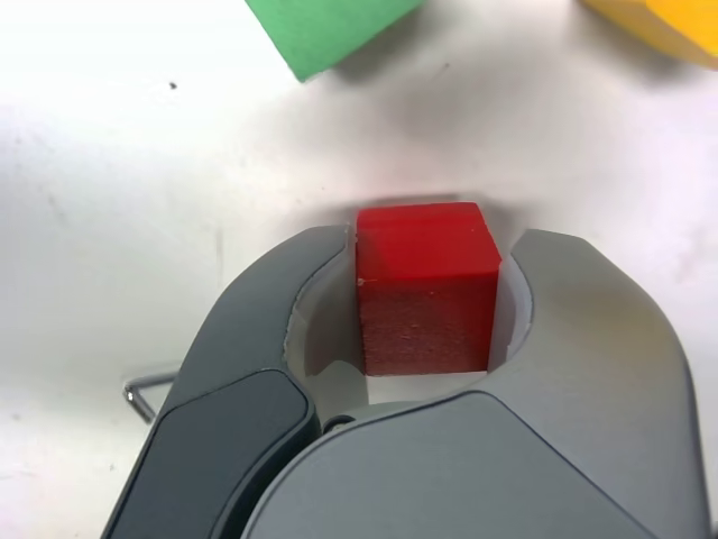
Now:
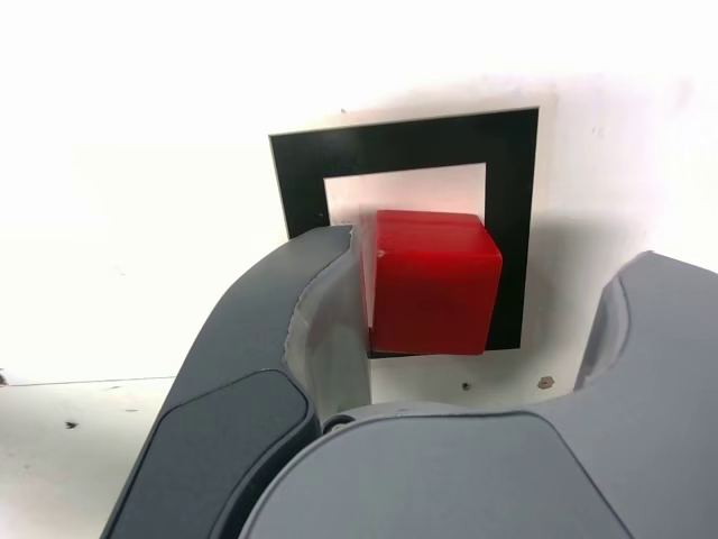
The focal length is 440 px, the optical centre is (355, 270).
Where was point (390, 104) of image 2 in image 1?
out of view
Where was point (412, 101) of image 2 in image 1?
out of view
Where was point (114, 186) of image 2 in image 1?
out of view
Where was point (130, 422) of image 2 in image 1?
out of view
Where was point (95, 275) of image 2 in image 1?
out of view
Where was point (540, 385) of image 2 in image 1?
out of view
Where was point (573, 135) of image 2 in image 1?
out of view
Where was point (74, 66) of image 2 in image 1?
out of view
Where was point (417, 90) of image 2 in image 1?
out of view
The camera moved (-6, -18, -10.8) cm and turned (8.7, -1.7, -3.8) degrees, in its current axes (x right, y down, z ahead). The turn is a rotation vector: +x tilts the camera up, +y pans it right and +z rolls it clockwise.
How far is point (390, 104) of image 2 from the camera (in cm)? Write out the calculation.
In image 1: out of view, so can't triangulate
Depth ≈ 15.6 cm
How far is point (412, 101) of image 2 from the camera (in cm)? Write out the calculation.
In image 1: out of view, so can't triangulate
Depth ≈ 15.5 cm
